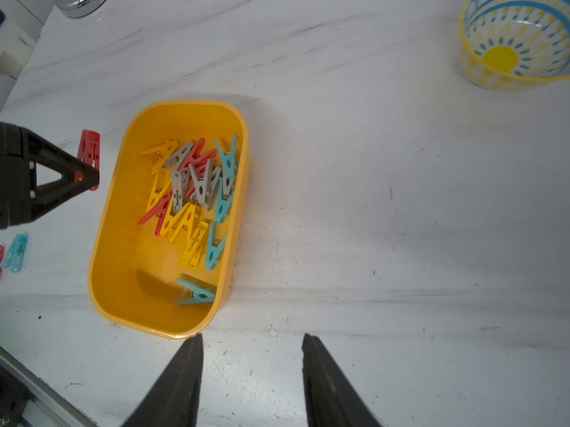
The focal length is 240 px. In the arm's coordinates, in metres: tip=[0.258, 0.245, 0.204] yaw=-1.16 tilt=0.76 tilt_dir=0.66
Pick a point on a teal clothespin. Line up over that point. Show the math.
Teal clothespin: pixel (202, 295)
Spot straight below the gripper: (292, 308)
Gap right in the image ~ -0.107 m
Gap up in the image ~ 0.012 m
Image right, in the arm's axes = (cos(yaw), sin(yaw)) = (cos(-1.16), sin(-1.16)) = (0.399, -0.917)
Image up, in the arm's axes = (-sin(yaw), cos(yaw)) = (0.917, 0.399)
Move = gap right * image right + gap up * image up = -0.107 * (0.399, -0.917) + 0.012 * (0.917, 0.399) = (-0.032, 0.103) m
New position = tip + move = (0.258, 0.245) + (-0.032, 0.103) = (0.226, 0.348) m
Distance to move = sqrt((-0.032)**2 + 0.103**2) = 0.108 m
Lined up already (within 0.02 m)? 0.108 >= 0.02, so no
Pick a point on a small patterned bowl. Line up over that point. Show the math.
Small patterned bowl: pixel (530, 43)
Spot straight below the gripper: (292, 308)
Gap right in the image ~ 0.276 m
Gap up in the image ~ 0.271 m
Image right, in the arm's axes = (cos(yaw), sin(yaw)) = (cos(-1.16), sin(-1.16)) = (0.399, -0.917)
Image up, in the arm's axes = (-sin(yaw), cos(yaw)) = (0.917, 0.399)
Move = gap right * image right + gap up * image up = 0.276 * (0.399, -0.917) + 0.271 * (0.917, 0.399) = (0.359, -0.145) m
New position = tip + move = (0.258, 0.245) + (0.359, -0.145) = (0.617, 0.100) m
Distance to move = sqrt(0.359**2 + (-0.145)**2) = 0.387 m
Lined up already (within 0.02 m)? 0.387 >= 0.02, so no
